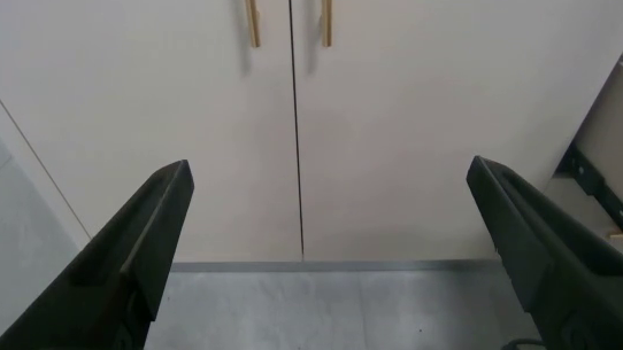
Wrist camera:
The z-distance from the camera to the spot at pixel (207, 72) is 44.8 cm.
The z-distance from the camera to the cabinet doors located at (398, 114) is 49.0 cm.
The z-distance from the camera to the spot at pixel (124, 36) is 41.6 cm.
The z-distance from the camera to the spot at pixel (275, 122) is 49.7 cm.
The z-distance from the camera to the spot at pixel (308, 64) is 44.1 cm.
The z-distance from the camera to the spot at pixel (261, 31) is 41.4 cm.
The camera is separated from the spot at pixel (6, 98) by 47.0 cm.
